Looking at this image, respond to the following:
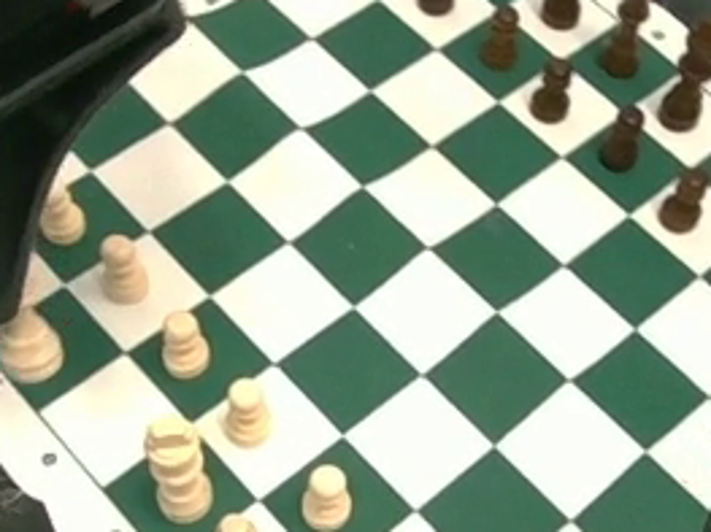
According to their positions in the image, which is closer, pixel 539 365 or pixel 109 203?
pixel 539 365

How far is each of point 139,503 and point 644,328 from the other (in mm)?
192

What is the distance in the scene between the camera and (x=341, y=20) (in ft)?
1.68

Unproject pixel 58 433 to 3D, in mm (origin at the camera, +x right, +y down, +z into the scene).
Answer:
(-100, 58, 402)

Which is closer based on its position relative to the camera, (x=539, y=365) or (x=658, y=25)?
(x=539, y=365)

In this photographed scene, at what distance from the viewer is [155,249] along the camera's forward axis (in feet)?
1.46

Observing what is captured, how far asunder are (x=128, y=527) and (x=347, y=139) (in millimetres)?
178

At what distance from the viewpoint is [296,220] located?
0.45 metres

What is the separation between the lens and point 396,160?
0.47 m

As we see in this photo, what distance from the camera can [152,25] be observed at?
24.9cm

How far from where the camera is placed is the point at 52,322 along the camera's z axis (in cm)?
42.6

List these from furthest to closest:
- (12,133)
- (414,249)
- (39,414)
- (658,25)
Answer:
(658,25) → (414,249) → (39,414) → (12,133)

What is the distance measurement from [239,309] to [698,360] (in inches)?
6.66

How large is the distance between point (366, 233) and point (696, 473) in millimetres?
151

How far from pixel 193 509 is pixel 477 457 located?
0.10 m

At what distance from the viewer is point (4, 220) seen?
0.29 metres

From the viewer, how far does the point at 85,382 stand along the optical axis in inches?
16.27

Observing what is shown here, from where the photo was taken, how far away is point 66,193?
44.4cm

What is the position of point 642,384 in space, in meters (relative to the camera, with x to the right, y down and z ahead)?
(0.104, 0.043, 0.417)

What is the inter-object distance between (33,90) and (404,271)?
0.695 feet

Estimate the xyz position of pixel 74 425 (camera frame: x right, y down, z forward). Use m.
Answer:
(-0.095, 0.055, 0.404)

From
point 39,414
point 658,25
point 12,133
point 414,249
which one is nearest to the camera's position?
point 12,133
